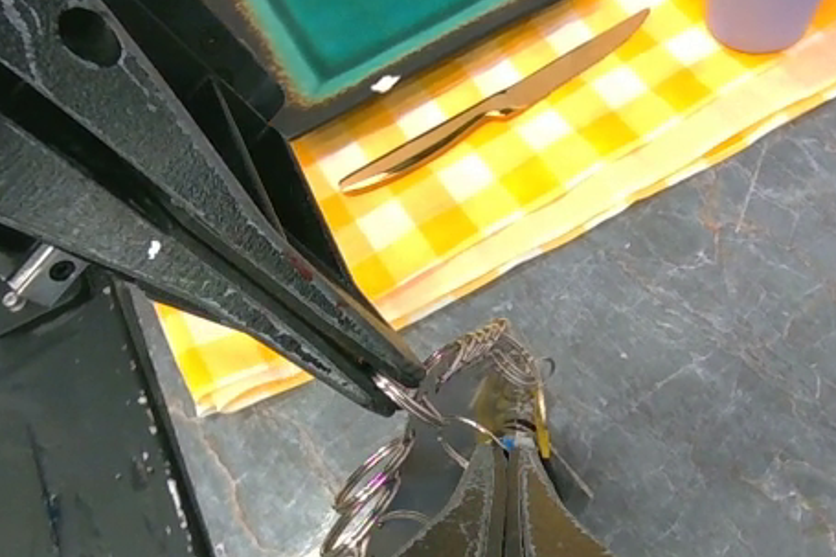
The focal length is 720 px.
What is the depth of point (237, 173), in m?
0.145
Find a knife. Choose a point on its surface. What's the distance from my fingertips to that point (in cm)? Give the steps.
Where the fingertips would meet: at (509, 464), depth ≈ 14.9 cm
Knife: at (495, 105), depth ≈ 41.5 cm
Ahead = object depth - fingertip depth = 41.5 - 14.9 = 26.6 cm
Right of the fingertips ≈ -1.2 cm
Down from the fingertips ≈ -17.0 cm
Distance = √(ahead² + right² + down²) = √(26.6² + (-1.2)² + (-17.0)²) = 31.6 cm
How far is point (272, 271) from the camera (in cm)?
13.0
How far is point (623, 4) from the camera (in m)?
0.435
